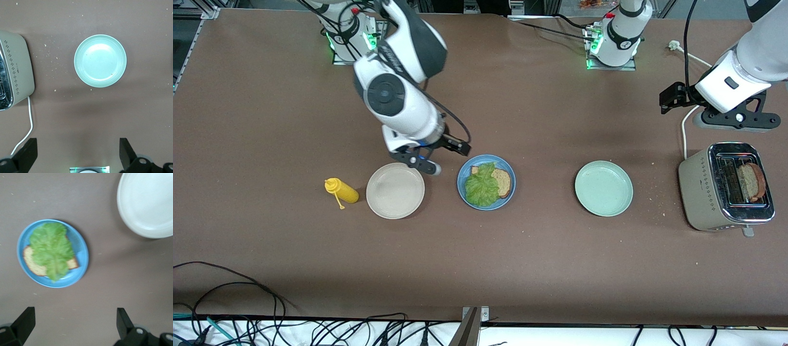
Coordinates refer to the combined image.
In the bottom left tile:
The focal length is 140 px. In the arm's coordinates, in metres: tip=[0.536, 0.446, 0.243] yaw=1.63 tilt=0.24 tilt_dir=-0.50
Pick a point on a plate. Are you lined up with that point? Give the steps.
Plate: at (80, 250)
Going straight down, the gripper lands at: (92, 254)
Gap right in the picture ~ -0.032 m
Gap up in the picture ~ 0.014 m
Picture right, in the arm's axes = (cos(yaw), sin(yaw)) = (cos(1.63), sin(1.63)) = (-0.059, 0.998)
Picture up, in the arm's axes = (-sin(yaw), cos(yaw)) = (-0.998, -0.059)
Move = gap right * picture right + gap up * picture up = -0.032 * (-0.059, 0.998) + 0.014 * (-0.998, -0.059) = (-0.012, -0.033) m
Goal = tip + move = (0.536, 0.446) + (-0.012, -0.033) = (0.524, 0.413) m
Distance to move = sqrt((-0.012)**2 + (-0.033)**2) = 0.035 m
Lined up (within 0.02 m)? 0.035 >= 0.02, so no
